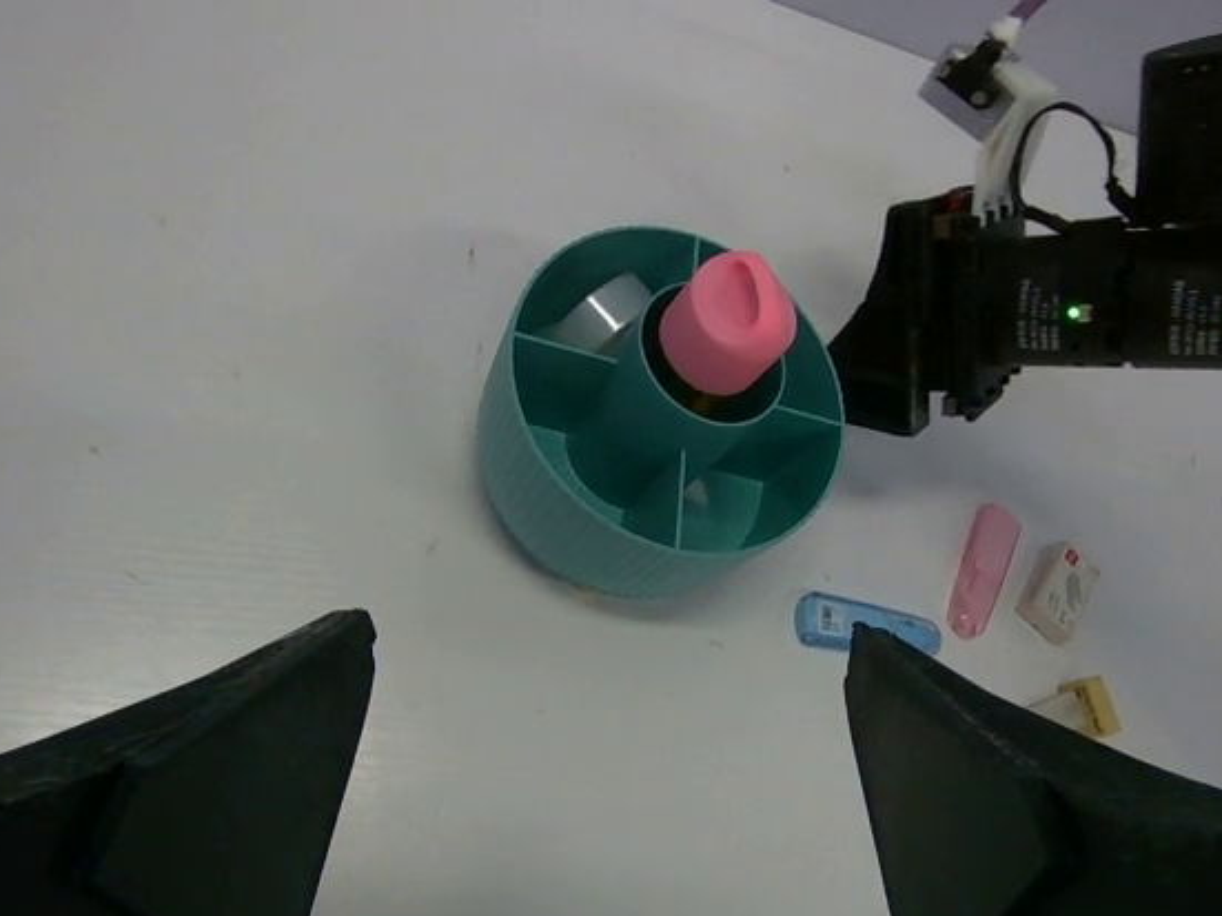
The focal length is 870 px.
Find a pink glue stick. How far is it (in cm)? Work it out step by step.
Pixel: (728, 324)
Opposite edges: (676, 377), (775, 278)
Size in pixels = √((775 - 676)² + (377 - 278)²) = 140 px
True size ≈ 4.8 cm
Depth = focal length · true size / size in pixels = 870 · 4.8 / 140 = 29.8 cm
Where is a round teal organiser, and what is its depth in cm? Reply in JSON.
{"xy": [595, 524], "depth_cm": 32.3}
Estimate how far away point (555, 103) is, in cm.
49.6
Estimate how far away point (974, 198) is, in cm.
36.4
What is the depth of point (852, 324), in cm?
40.6
